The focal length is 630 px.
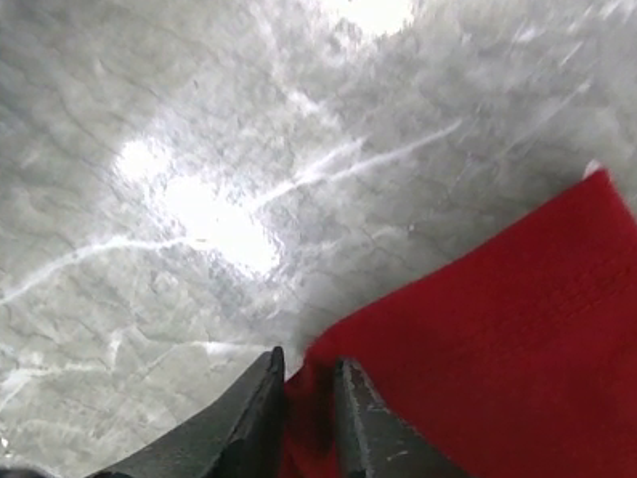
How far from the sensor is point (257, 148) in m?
0.15

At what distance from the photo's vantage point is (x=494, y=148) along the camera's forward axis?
144mm

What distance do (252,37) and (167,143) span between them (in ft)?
0.11

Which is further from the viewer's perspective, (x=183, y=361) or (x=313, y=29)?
(x=183, y=361)

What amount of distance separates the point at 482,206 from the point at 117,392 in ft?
0.36

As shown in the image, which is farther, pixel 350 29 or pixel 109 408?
pixel 109 408

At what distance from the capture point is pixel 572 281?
14.5 cm

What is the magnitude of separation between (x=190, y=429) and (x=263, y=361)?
0.04m

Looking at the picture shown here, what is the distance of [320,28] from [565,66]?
5.4cm

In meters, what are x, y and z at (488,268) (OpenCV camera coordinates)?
(0.041, 0.007, 0.149)

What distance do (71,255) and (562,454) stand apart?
13.8 cm

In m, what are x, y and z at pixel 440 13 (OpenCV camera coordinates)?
(0.026, -0.049, 0.139)

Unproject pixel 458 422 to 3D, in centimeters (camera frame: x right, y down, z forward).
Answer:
(3.6, 4.7, 15.7)

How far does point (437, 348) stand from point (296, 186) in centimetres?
5.3

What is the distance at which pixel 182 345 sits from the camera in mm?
168

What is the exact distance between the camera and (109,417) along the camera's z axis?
0.18m

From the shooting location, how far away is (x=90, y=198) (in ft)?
0.53

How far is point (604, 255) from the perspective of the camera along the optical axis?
5.65 inches

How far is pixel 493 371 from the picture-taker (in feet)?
0.50

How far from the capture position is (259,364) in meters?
0.13
